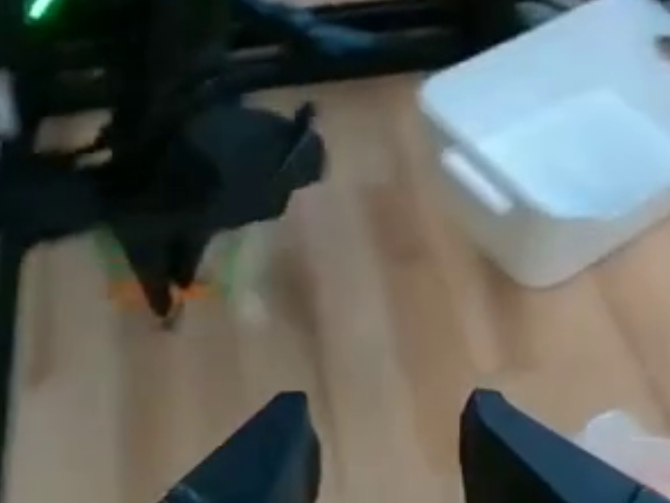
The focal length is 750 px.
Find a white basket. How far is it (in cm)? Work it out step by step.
Location: (588, 136)
Edges: (537, 31), (658, 219)
Size in the image = sqrt((658 - 537)^2 + (219 - 31)^2) = 224 px
Real size ≈ 15.4 cm
Distance from the camera = focal length * real size / size in the image = 750 * 15.4 / 224 = 51.6 cm
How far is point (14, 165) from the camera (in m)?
0.353
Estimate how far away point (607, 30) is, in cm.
52.8
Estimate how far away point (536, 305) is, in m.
0.470
